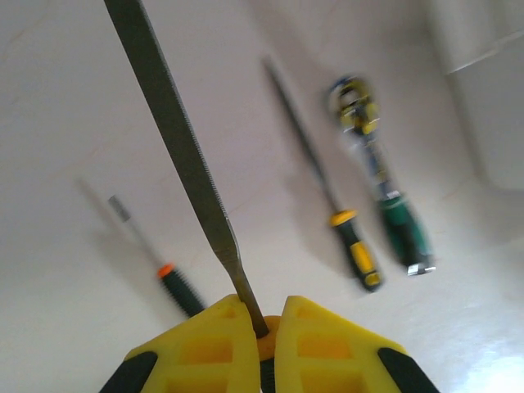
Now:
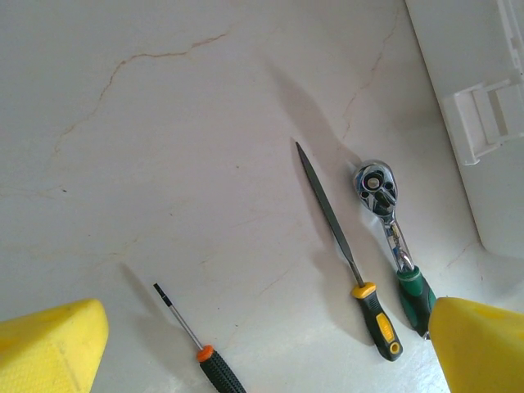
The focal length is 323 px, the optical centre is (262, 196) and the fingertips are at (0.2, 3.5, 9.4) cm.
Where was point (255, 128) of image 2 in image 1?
[219, 39]
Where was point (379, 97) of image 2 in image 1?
[362, 9]
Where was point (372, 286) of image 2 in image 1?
[348, 212]
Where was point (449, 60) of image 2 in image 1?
out of view
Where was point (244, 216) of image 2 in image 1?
[208, 134]
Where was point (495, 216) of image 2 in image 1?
[495, 139]
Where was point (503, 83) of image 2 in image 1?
out of view
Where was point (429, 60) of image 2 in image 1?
out of view
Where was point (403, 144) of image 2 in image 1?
[389, 63]
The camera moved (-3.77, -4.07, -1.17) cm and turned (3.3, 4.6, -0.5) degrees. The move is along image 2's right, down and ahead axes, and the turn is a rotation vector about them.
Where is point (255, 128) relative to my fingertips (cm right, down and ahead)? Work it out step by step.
In image 1: (219, 39)
Lens distortion: small
Corrected for the turn = (219, 39) rotated by (-3.3, -4.6, 0.5) degrees = (195, 59)
Parallax in y = 59 - 128 = -69 px
Pixels from centre = 59 - 196 = -137 px
Depth = (focal length · move down - pixels from centre · move ahead) / parallax = (323 · (-4.07) - (-137) · (-1.17)) / (-69) = (-1314.61 - 160.29) / (-69) = -1474.9 / (-69) = 21.4 cm
Right of the camera = (x - centre x) · depth / focal length = (255 - 262) · 21.4 / 323 = -0.5 cm
Down from the camera = (y - centre y) · depth / focal length = (128 - 196) · 21.4 / 323 = -4.5 cm
Offset = (right, down, depth) - fingertips = (-0.5, -4.5, 21.4) - (0.2, 3.5, 9.4) = (-0.7, -8.0, 12.0) cm
Between the fingers? no
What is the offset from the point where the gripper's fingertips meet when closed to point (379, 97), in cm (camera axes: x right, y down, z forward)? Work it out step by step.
In image 1: (362, 9)
Lens distortion: small
Corrected for the turn = (362, 9) rotated by (-3.3, -4.6, 0.5) degrees = (333, 37)
Parallax in y = 37 - 97 = -60 px
Pixels from centre = 37 - 196 = -159 px
Depth = (focal length · move down - pixels from centre · move ahead) / parallax = (323 · (-4.07) - (-159) · (-1.17)) / (-60) = (-1314.61 - 186.03) / (-60) = -1500.64 / (-60) = 25.0 cm
Right of the camera = (x - centre x) · depth / focal length = (379 - 262) · 25.0 / 323 = 9.1 cm
Down from the camera = (y - centre y) · depth / focal length = (97 - 196) · 25.0 / 323 = -7.7 cm
Offset = (right, down, depth) - fingertips = (9.1, -7.7, 25.0) - (0.2, 3.5, 9.4) = (8.9, -11.2, 15.6) cm
Between the fingers? no
